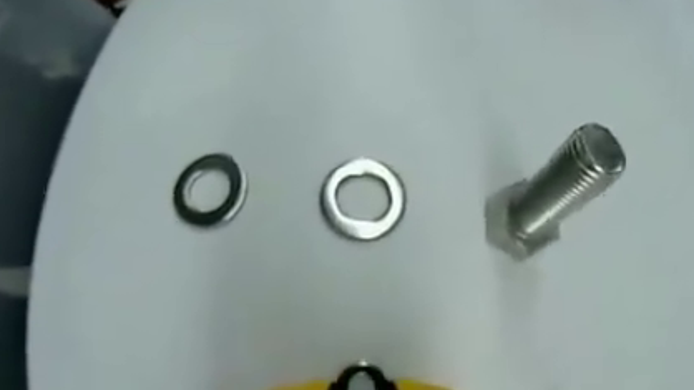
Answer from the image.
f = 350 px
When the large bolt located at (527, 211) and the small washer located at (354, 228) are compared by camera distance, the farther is the small washer.
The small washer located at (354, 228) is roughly 3.4 centimeters across.
